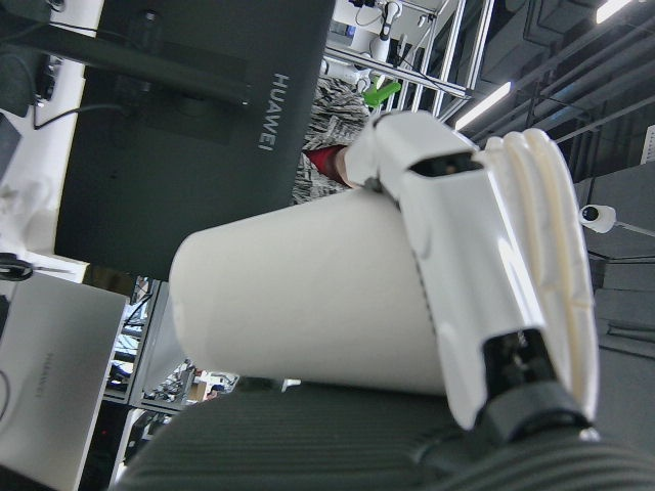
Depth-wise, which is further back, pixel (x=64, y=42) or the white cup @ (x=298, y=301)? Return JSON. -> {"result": "pixel (x=64, y=42)"}
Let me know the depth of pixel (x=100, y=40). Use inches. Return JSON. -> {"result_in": 22.0}
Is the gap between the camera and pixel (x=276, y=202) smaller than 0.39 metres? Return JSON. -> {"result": false}
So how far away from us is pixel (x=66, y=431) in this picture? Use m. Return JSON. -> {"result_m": 0.748}
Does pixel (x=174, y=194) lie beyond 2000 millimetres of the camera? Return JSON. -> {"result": false}
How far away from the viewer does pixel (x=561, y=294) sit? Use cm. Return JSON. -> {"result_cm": 10.1}
